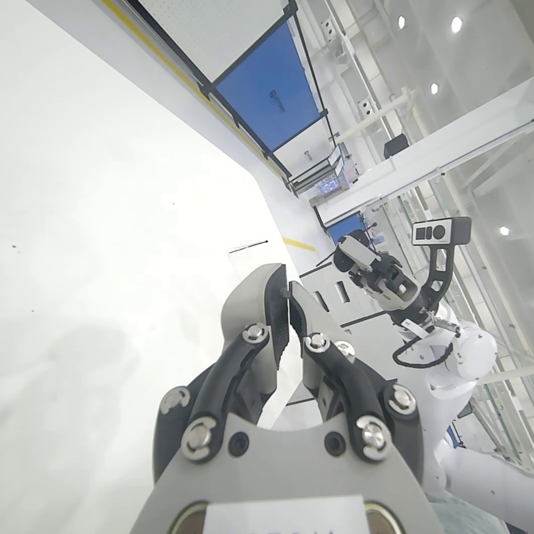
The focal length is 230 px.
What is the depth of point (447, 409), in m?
0.31
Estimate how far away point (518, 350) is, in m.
3.49
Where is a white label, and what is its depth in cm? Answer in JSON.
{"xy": [325, 514], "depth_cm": 4.7}
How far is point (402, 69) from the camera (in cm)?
349.1
